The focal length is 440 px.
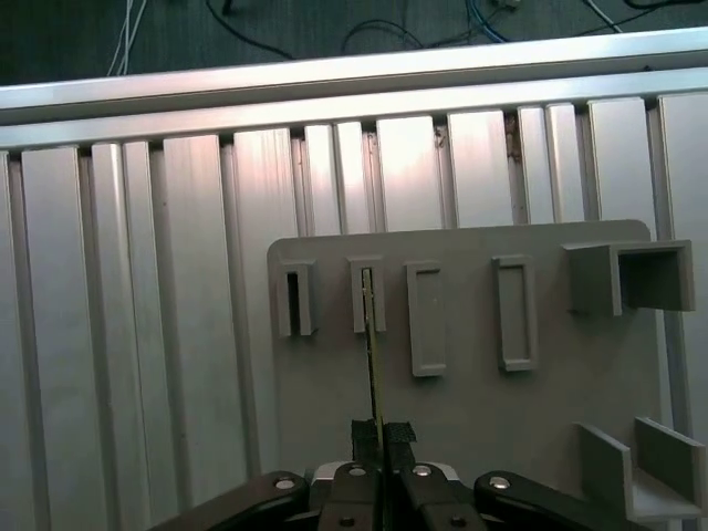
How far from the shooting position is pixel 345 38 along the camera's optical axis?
42.37 inches

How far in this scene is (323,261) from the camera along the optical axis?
9.16 inches

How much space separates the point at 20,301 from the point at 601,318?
12.55 inches

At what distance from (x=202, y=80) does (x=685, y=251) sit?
0.26 metres

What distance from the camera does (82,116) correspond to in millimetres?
245

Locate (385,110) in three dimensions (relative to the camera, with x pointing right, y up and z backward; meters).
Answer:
(0.018, 0.090, -0.242)

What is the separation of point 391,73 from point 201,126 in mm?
109

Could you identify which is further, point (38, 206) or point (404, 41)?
point (404, 41)

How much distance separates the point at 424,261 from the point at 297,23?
1.06 m

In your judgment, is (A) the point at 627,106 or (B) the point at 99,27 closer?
(A) the point at 627,106

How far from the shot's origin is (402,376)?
0.23 m

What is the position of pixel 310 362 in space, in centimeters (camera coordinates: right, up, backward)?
(-2.2, -4.8, -23.3)

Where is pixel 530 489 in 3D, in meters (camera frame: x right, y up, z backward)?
(0.042, -0.051, -0.101)

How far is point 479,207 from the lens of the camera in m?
0.24

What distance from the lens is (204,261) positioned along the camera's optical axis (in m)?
0.24

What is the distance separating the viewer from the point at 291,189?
0.24 metres

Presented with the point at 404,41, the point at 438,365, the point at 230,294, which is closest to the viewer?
the point at 438,365

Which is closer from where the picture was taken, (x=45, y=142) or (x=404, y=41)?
(x=45, y=142)

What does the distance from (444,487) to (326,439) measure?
14.1 cm

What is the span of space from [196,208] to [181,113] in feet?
0.18

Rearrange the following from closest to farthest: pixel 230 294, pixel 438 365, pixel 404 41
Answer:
1. pixel 438 365
2. pixel 230 294
3. pixel 404 41

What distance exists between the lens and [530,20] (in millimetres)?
1079

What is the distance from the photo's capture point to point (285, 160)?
24.3cm
